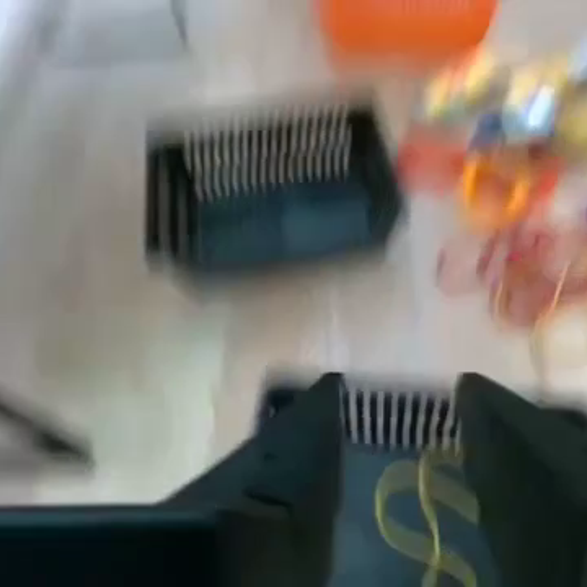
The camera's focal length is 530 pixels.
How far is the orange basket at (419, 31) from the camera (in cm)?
43.7
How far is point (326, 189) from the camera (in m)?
0.39
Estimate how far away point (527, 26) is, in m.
0.49
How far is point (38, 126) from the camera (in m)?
0.45
